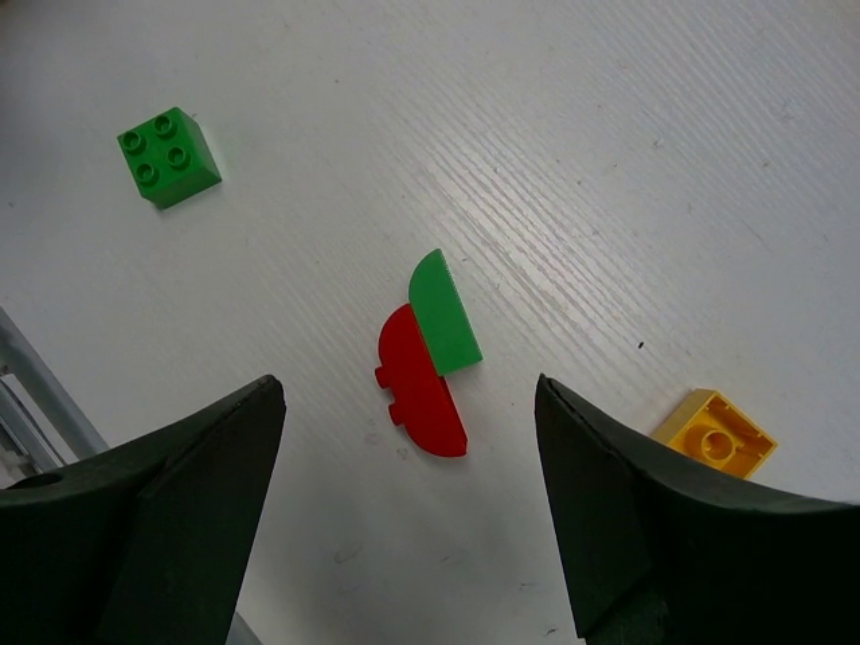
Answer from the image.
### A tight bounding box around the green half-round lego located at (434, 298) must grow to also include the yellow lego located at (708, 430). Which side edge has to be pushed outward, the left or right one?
right

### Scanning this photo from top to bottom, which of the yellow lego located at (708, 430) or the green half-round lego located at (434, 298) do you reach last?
the yellow lego

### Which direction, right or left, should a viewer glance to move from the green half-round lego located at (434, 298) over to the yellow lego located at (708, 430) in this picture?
right

